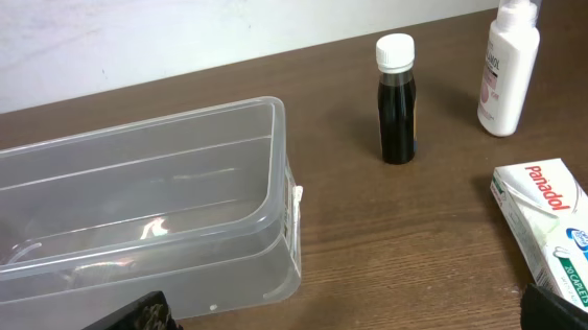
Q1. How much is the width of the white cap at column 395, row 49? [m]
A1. about 0.030 m

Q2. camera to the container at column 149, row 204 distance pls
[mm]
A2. about 325 mm

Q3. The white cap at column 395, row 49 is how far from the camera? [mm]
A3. about 265 mm

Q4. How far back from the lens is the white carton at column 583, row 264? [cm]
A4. about 20.0 cm

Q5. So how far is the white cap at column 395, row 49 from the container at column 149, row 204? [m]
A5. about 0.264 m

